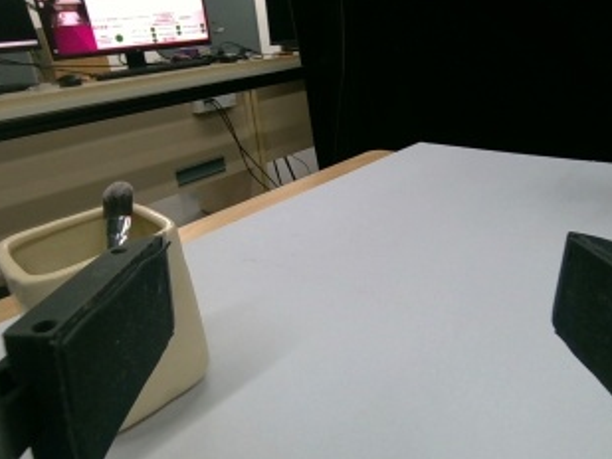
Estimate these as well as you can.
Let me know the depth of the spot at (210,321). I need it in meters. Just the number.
0.339

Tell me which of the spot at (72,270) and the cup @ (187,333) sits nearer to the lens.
spot at (72,270)

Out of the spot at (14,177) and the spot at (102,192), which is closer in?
spot at (14,177)

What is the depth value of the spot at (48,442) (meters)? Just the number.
0.062

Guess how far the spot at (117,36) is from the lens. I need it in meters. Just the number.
1.614

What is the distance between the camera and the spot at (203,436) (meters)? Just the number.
0.240

